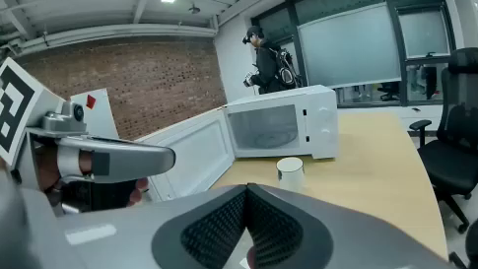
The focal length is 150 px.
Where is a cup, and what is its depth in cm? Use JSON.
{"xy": [291, 173], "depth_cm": 36.7}
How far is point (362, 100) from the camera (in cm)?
192.2
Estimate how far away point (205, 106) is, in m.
3.106
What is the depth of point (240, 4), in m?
2.261
